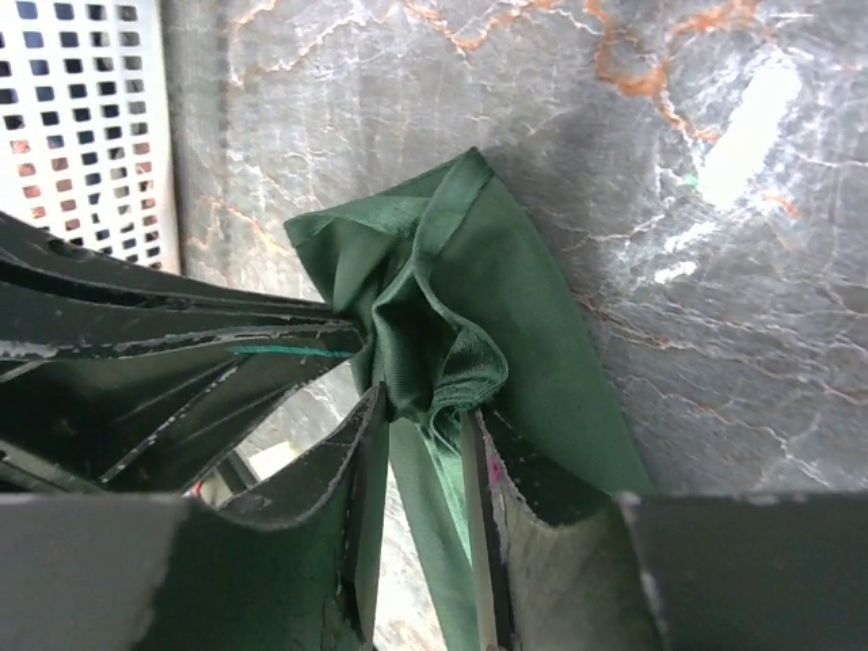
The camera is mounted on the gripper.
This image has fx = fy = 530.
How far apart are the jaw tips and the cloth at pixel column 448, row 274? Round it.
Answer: 4 cm.
